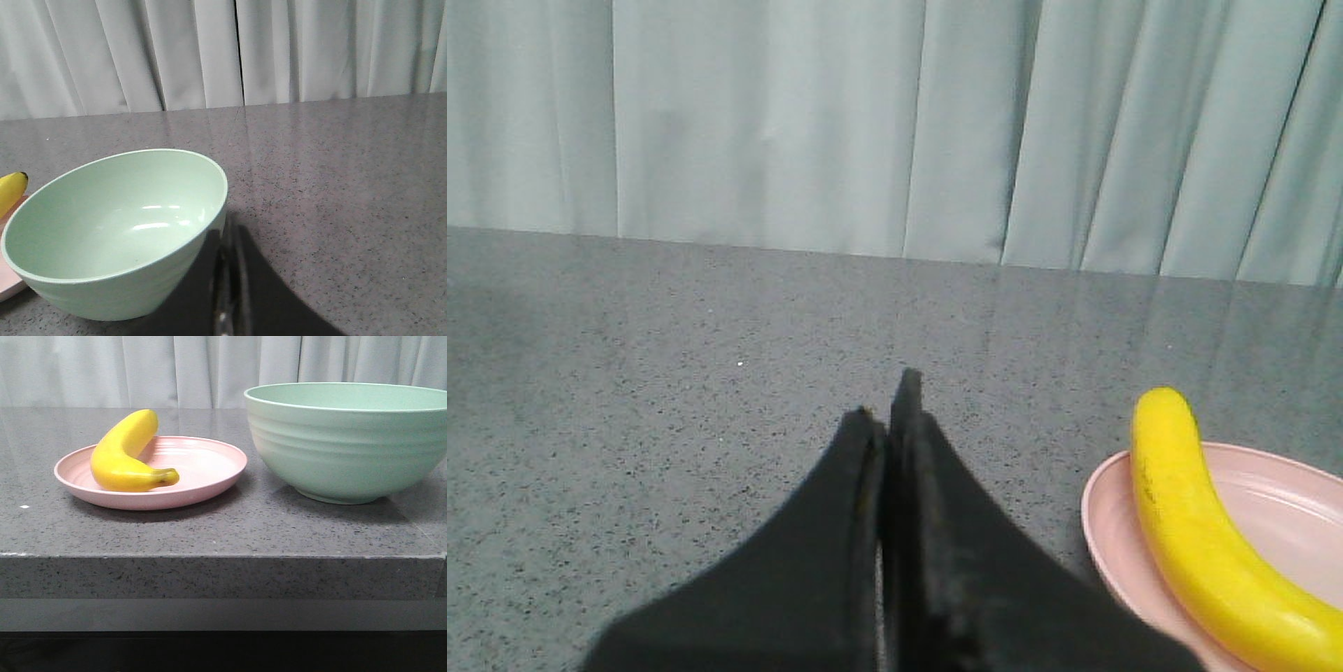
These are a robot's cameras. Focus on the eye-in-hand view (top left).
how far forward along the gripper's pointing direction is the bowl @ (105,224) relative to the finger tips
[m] approx. 0.24 m
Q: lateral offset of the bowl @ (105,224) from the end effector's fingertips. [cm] 14 cm to the left
